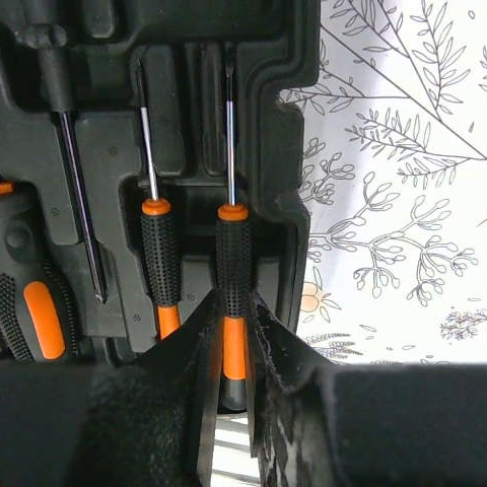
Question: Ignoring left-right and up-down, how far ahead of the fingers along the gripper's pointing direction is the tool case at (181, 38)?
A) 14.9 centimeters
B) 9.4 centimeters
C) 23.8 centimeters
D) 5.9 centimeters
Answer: D)

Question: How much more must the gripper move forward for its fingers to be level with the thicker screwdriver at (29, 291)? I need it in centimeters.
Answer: 0.9 centimeters

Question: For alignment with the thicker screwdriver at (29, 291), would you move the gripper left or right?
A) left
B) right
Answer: A)

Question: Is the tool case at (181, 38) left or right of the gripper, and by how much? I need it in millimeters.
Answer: left: 18 millimeters

